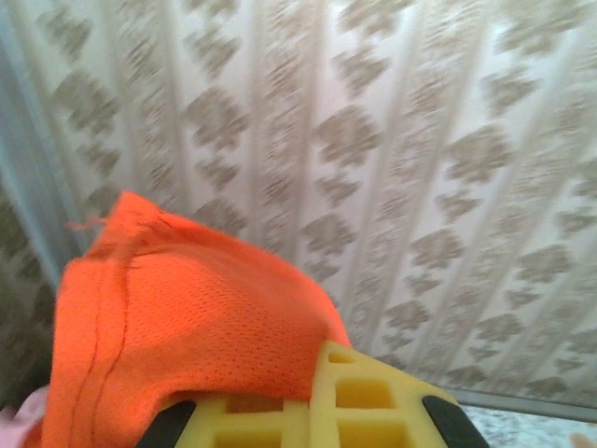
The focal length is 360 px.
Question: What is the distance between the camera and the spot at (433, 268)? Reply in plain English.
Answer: Approximately 0.488 m.

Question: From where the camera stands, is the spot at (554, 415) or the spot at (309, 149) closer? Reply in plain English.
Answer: It looks like the spot at (309, 149) is nearer.

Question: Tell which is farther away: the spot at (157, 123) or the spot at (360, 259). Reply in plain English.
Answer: Looks like the spot at (360, 259).

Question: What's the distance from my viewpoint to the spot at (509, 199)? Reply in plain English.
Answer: It's 0.413 m away.

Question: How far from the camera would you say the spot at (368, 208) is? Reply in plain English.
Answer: 0.439 m.

